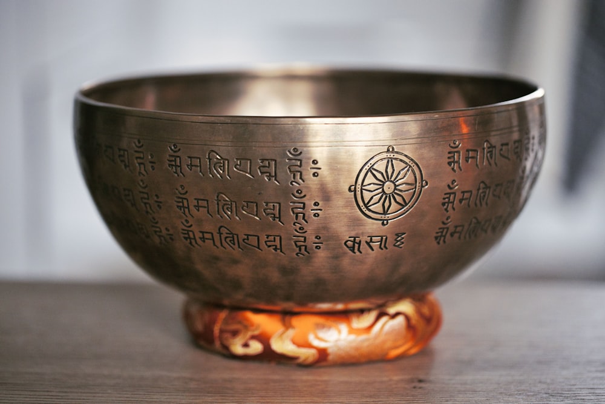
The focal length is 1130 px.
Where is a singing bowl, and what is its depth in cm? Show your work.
Pixel: (310, 198)
Edges: (92, 194), (528, 194)
Apparent span = 528 - 92 = 436 px
True span: about 16.6 cm
Distance from the camera = focal length * true span / apparent span = 1130 * 16.6 / 436 = 43.0 cm
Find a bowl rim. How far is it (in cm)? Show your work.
Pixel: (302, 119)
Edges: (74, 97), (542, 94)
Apparent span = sqrt((542 - 74)^2 + (97 - 94)^2) = 468 px
True span: about 18.1 cm
Distance from the camera = focal length * true span / apparent span = 1130 * 18.1 / 468 = 43.7 cm
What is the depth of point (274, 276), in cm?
43.0
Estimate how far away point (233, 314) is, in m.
0.48
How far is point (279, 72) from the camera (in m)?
0.60
